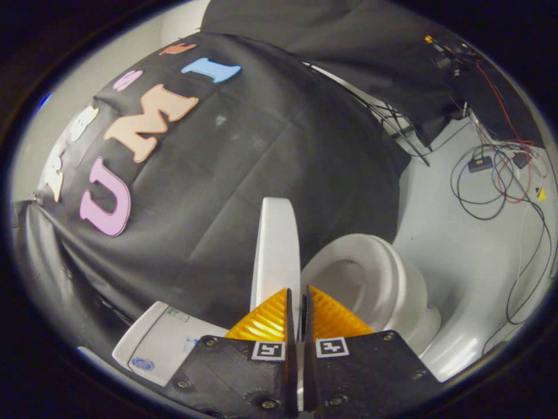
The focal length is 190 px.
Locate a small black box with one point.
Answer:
[479,164]

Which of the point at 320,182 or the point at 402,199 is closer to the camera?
the point at 320,182

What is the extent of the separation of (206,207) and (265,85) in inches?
23.78

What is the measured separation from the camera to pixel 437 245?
1.717 ft

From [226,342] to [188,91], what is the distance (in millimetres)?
897

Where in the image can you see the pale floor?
(459, 256)

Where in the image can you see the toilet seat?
[382, 273]

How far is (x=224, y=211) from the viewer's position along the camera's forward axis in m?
0.637

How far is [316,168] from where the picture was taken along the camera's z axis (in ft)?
2.182

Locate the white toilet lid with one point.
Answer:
(277, 250)

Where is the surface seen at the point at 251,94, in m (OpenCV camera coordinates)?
(-0.118, -0.523, 0.622)

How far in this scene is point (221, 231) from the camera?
64.0 centimetres

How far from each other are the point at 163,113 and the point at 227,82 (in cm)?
29.9

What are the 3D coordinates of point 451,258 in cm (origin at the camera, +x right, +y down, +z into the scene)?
(58.8, 18.6, 43.1)

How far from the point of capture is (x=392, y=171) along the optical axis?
0.788 m

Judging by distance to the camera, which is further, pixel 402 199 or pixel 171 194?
pixel 402 199

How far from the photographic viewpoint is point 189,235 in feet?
2.050

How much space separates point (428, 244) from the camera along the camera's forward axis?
1.877 feet

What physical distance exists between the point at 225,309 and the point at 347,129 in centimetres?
99.4

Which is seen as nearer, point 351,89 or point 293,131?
point 293,131

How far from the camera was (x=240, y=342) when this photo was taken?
64 mm
